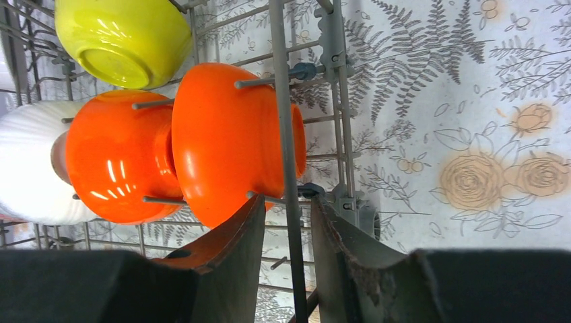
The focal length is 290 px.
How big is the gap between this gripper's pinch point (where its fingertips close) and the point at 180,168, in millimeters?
59

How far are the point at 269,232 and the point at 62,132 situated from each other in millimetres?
198

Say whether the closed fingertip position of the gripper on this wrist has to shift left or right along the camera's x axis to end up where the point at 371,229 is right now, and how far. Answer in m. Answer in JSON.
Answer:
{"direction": "right", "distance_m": 0.068}

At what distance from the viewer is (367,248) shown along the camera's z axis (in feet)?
0.260

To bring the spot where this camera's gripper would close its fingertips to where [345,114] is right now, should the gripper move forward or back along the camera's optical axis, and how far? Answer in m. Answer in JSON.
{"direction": "forward", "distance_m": 0.088}

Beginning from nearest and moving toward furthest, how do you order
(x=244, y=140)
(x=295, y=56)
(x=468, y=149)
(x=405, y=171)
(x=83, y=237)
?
1. (x=244, y=140)
2. (x=468, y=149)
3. (x=405, y=171)
4. (x=295, y=56)
5. (x=83, y=237)

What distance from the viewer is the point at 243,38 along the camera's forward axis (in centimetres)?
29.2

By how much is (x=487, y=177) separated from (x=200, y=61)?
0.291 m

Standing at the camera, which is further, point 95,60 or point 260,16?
point 260,16

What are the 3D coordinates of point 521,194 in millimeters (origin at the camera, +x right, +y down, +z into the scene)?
(161, 20, 199)

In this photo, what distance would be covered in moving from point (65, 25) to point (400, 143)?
27.4 centimetres

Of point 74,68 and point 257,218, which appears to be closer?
point 257,218

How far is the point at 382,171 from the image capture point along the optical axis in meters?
0.240

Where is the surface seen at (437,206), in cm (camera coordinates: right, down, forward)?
(11.5, 3.2, 22.3)

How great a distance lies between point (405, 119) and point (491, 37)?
78mm

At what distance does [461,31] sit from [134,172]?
24.8cm

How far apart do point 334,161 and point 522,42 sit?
0.155m

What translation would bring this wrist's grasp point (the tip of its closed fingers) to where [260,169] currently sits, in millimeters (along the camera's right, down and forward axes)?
(-15, -15, 14)

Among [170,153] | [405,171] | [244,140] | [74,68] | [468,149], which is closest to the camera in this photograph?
[244,140]

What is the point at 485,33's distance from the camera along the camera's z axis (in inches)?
7.98

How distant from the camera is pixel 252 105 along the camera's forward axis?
0.545 feet

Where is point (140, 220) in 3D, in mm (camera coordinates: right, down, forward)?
(-103, 39, 201)

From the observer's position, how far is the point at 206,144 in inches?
6.06

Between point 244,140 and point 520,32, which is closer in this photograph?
point 244,140

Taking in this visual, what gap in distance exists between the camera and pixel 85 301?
0.031 meters

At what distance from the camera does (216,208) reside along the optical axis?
15.9cm

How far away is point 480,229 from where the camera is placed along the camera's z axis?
0.211 metres
